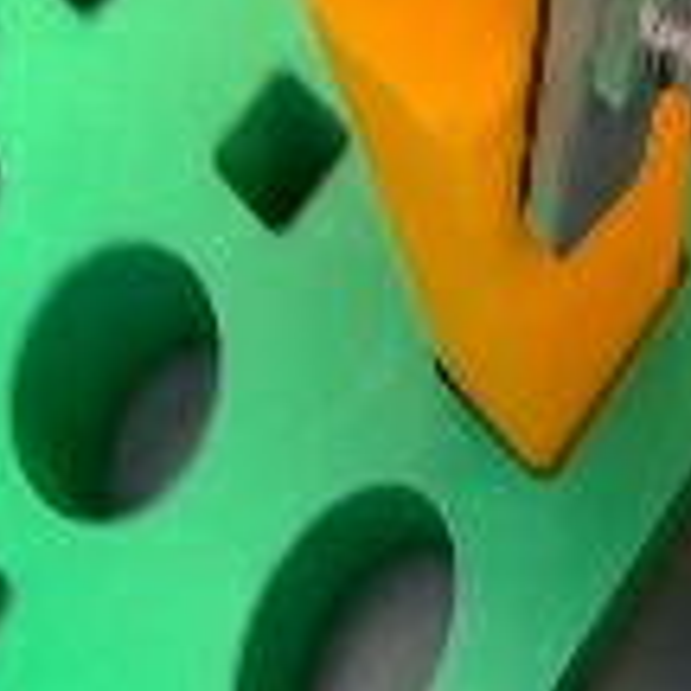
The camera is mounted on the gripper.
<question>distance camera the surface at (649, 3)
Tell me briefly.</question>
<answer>Maybe 9.9 centimeters.</answer>
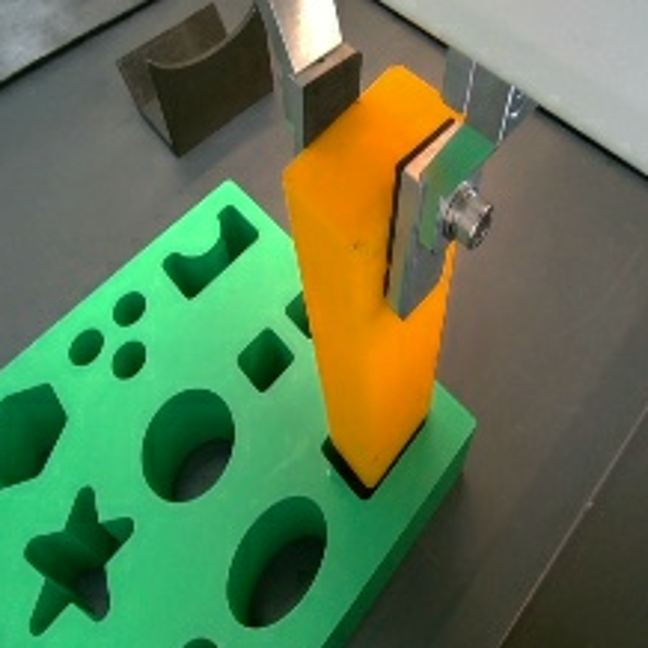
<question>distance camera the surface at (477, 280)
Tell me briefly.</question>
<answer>Maybe 36.1 centimeters.</answer>
